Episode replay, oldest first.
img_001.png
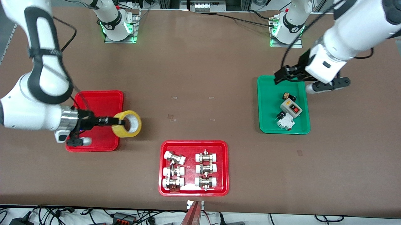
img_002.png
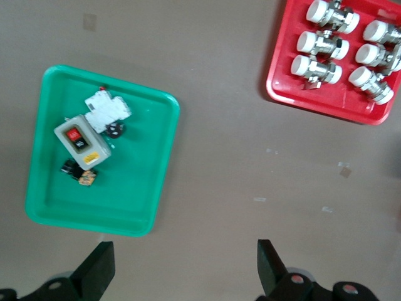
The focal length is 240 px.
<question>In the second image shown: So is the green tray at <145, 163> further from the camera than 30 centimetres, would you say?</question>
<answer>Yep</answer>
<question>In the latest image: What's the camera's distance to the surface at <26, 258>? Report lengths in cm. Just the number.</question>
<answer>54.9</answer>
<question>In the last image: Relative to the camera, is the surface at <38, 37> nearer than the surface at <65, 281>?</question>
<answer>Nope</answer>
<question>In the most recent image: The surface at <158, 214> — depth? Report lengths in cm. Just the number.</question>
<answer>58.0</answer>
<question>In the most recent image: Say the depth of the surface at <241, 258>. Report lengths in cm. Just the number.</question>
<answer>65.2</answer>
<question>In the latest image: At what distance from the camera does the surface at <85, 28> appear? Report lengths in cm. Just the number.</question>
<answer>46.2</answer>
